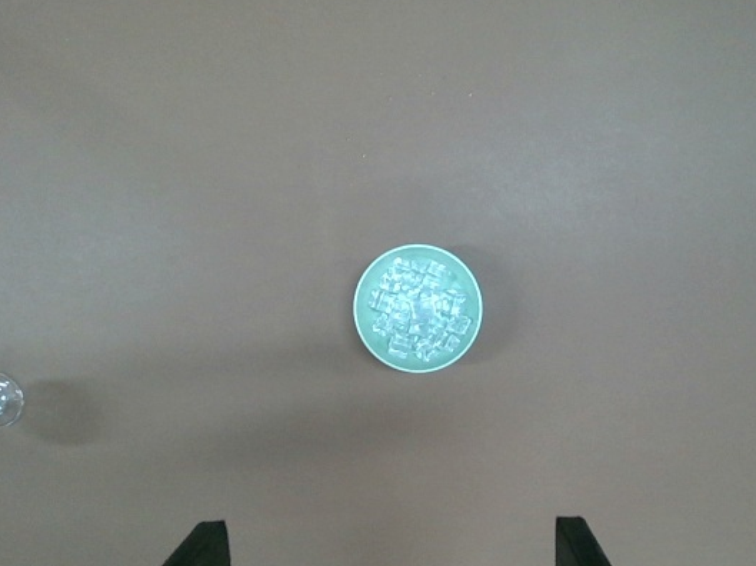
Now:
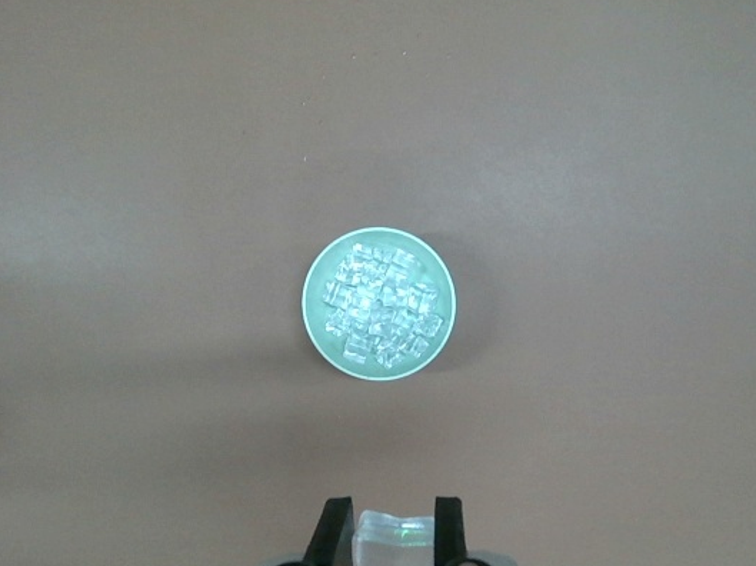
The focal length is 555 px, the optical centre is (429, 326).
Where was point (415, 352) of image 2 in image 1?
[448, 348]
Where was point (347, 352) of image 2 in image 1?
[392, 349]
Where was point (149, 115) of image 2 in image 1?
[219, 154]
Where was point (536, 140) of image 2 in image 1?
[547, 163]
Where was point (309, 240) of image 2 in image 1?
[356, 255]
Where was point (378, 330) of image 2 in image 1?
[416, 330]
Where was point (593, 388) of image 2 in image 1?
[603, 374]
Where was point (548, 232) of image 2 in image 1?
[560, 241]
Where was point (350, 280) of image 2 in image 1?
[392, 289]
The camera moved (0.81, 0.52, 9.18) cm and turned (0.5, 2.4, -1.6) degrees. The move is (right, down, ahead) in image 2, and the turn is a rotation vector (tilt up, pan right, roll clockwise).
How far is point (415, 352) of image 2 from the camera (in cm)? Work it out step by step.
Same point in image 1: (448, 348)
Lens distortion: small
Corrected for the turn = (448, 348) rotated by (-0.5, -2.4, 1.6) degrees = (424, 353)
Parallax in x = 424 - 415 = 9 px, too small to triangulate
Depth ≈ 50.3 cm
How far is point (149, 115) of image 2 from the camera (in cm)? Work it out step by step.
Same point in image 1: (219, 154)
Lens distortion: small
Corrected for the turn = (219, 154) rotated by (-0.5, -2.4, 1.6) degrees = (198, 150)
Parallax in x = 198 - 149 = 49 px
Pixels from centre = 198 - 429 = -231 px
Depth = (focal length * move right - pixels from centre * move ahead) / parallax = (555 * 0.81 - (-231) * 9.18) / 49 = (449.55 - (-2120.58)) / 49 = 2570.13 / 49 = 52.5 cm
